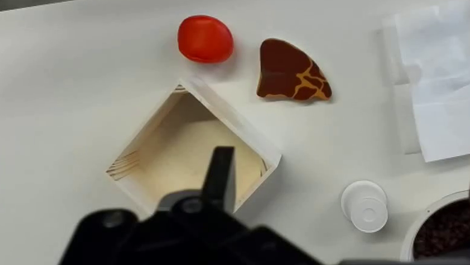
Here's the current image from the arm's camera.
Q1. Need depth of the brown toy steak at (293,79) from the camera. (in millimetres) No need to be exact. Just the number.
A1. 479

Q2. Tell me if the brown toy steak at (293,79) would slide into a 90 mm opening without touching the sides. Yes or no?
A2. yes

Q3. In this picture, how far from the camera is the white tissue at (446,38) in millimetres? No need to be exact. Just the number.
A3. 464

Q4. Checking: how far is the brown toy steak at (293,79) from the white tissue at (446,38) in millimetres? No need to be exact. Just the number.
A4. 166

